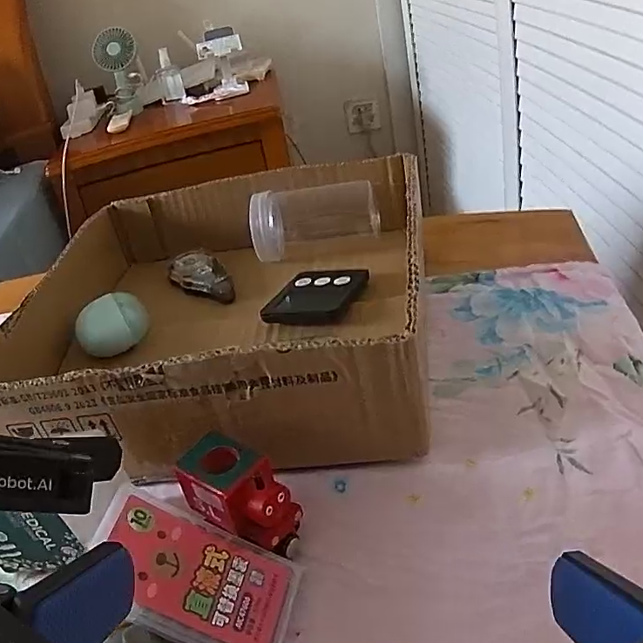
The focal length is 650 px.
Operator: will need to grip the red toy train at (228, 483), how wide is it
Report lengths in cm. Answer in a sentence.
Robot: The red toy train at (228, 483) is approximately 3.7 cm in width.
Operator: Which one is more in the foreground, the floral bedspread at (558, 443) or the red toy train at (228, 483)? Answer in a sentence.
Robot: Of the floral bedspread at (558, 443) and the red toy train at (228, 483), the one in front from the camera's view is the red toy train.
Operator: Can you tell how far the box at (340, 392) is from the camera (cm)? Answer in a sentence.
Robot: The box at (340, 392) lies at roughly 29.3 cm from the camera.
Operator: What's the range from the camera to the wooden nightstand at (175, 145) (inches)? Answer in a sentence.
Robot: From the viewpoint of this photo, the wooden nightstand at (175, 145) is 44.7 in away.
